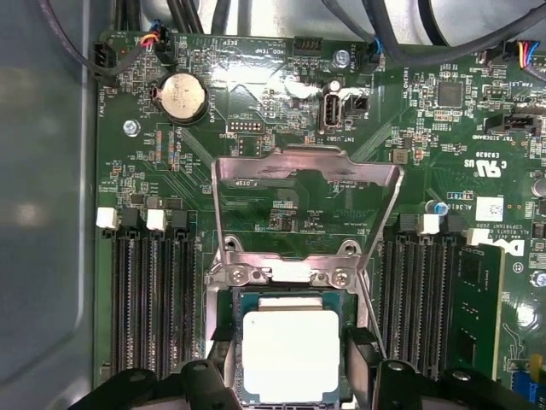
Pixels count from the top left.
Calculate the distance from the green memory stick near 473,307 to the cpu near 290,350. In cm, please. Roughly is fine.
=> Approximately 8 centimetres.
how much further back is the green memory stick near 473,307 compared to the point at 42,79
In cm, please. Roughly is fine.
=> Approximately 2 centimetres.
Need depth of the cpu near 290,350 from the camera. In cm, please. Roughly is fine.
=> Approximately 15 centimetres.
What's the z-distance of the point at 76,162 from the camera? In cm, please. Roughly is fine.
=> Approximately 15 centimetres.
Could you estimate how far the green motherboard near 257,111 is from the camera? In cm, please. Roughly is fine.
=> Approximately 16 centimetres.
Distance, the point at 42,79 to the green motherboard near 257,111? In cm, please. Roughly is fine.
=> Approximately 8 centimetres.
